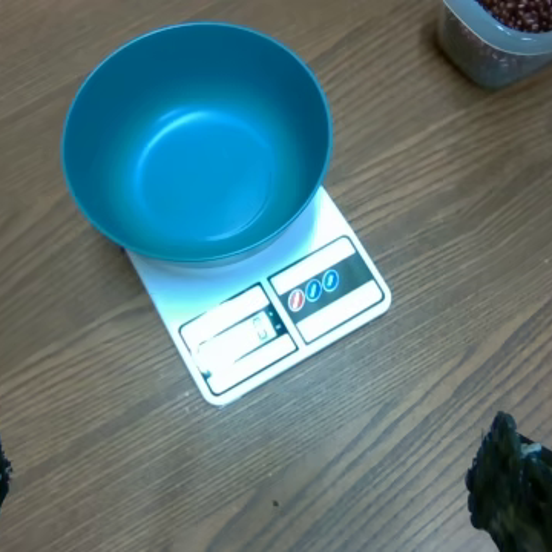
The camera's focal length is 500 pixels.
> Where does the blue bowl at (197, 132) sit laterally compared with the fingertips? [mm]
left by 39
> In gripper-forward terms, how far away is the white scale at (255, 312) from the tips? [mm]
236
> How far laterally do the gripper fingers have to travel to be aligned with the white scale at (255, 312)? [mm]
right by 4
